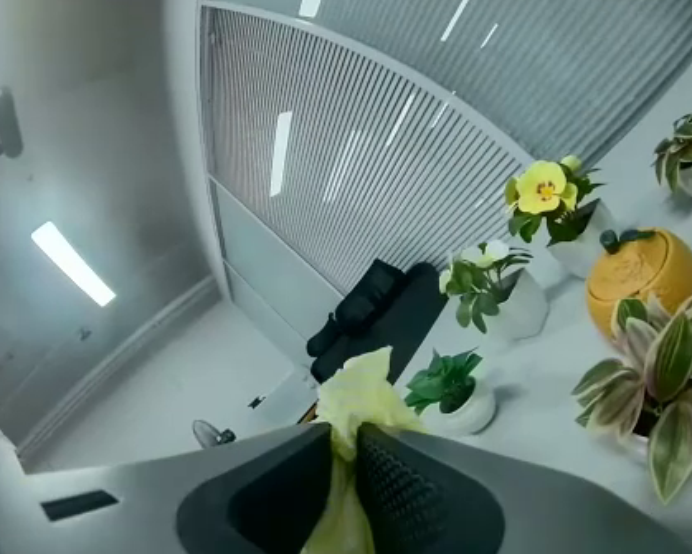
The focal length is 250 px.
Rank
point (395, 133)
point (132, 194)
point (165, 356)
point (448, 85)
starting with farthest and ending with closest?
1. point (165, 356)
2. point (132, 194)
3. point (395, 133)
4. point (448, 85)

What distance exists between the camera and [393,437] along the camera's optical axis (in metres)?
0.085

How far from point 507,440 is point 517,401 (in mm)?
48

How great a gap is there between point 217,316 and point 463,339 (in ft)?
12.276

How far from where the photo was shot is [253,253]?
202.2 cm

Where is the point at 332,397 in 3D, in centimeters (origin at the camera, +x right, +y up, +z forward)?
(-0.6, -5.6, 10.7)

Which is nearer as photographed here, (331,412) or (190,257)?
(331,412)

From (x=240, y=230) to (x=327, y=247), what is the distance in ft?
3.316

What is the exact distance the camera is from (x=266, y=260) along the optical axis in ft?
6.335

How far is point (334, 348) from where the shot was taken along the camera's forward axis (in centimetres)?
148.2

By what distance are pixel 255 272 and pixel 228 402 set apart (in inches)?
78.67

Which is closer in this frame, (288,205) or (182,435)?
(288,205)

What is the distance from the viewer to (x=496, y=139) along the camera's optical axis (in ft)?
1.874

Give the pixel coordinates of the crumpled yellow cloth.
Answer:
(334, 543)

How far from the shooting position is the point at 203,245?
2.861 metres

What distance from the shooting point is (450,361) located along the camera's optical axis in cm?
26.2

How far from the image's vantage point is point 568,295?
0.851 ft

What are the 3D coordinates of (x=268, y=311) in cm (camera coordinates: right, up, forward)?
(-86.8, -38.1, 268.7)
